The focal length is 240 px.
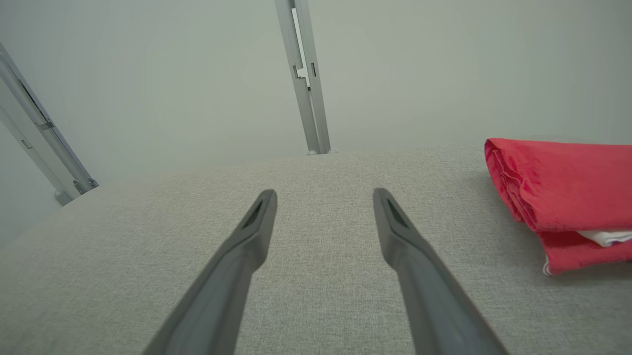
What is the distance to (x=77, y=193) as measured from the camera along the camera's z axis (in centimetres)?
97.2

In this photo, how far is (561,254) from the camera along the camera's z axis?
6.82 inches

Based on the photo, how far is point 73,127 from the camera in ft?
2.932

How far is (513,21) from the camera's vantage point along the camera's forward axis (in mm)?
549

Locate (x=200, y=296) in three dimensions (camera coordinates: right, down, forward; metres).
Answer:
(-0.030, 0.032, 0.063)

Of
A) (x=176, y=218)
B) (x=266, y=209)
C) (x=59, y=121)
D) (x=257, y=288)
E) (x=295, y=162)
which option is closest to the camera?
(x=266, y=209)

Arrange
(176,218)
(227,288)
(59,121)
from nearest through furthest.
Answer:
1. (227,288)
2. (176,218)
3. (59,121)

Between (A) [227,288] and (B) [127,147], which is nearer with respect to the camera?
(A) [227,288]

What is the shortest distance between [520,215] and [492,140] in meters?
0.095

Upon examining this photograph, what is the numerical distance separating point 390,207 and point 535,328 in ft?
0.576

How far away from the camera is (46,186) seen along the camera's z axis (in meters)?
0.868

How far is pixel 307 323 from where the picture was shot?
196 millimetres

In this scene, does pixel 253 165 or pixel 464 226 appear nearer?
pixel 464 226

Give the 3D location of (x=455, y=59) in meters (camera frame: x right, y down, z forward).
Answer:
(0.355, -0.294, 0.605)

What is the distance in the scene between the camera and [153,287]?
25.4 cm

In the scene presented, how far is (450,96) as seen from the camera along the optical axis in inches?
25.60

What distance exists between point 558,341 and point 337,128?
0.651 m

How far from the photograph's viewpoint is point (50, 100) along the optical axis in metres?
0.847

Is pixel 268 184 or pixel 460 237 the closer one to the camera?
pixel 460 237

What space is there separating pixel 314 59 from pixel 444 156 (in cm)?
44.1

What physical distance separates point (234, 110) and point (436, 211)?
682mm

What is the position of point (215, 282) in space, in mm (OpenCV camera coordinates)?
(-28, 30, 67)

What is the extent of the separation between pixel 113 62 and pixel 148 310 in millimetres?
852
